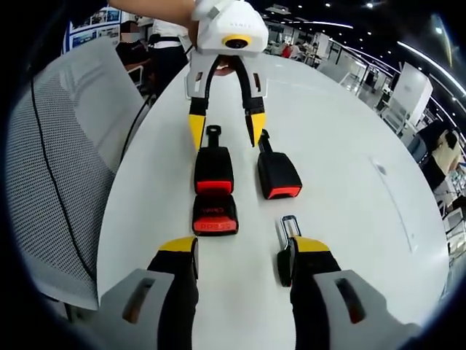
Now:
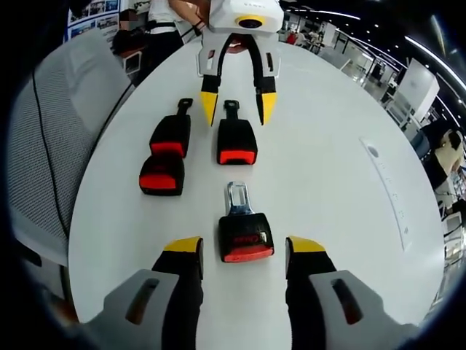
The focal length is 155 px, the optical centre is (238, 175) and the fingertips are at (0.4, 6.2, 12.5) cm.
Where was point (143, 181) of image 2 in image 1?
[197, 225]
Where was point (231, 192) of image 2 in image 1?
[286, 225]
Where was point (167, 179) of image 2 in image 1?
[227, 221]
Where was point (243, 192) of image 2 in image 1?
[293, 224]
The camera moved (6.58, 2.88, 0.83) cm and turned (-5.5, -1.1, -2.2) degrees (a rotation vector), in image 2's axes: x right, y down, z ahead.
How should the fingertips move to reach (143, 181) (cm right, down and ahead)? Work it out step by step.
Match in image 1: (197, 225)
Lens distortion: too large to triangulate
Depth by eye ≈ 15.0 cm
Right of the camera ≈ -10.7 cm
Down from the camera ≈ 0.7 cm
Offset = (right, down, depth) - fingertips = (-10.7, 0.7, 15.0) - (0.4, 6.2, 12.5) = (-11.1, -5.5, 2.5) cm
Between the fingers? no
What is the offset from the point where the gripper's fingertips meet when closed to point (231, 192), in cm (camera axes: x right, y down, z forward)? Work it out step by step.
Match in image 1: (286, 225)
Lens distortion: small
Without the rotation = (286, 225) rotated by (5.5, 1.1, 2.2) degrees = (286, 211)
Disparity in x = 286 - 231 = 55 px
Pixels from centre = 286 - 238 = 48 px
Depth = (focal length × move right - pixels from centre × move ahead) / disparity = (155 × 6.58 - 48 × 0.83) / 55 = (1019.9 - 39.84) / 55 = 980.06 / 55 = 17.8 cm
Right of the camera = (x - centre x) × depth / focal length = (231 - 238) × 17.8 / 155 = -0.8 cm
Down from the camera = (y - centre y) × depth / focal length = (192 - 175) × 17.8 / 155 = 2.0 cm
Offset = (right, down, depth) - fingertips = (-0.8, 2.0, 17.8) - (0.4, 6.2, 12.5) = (-1.2, -4.2, 5.3) cm
Between the fingers? no
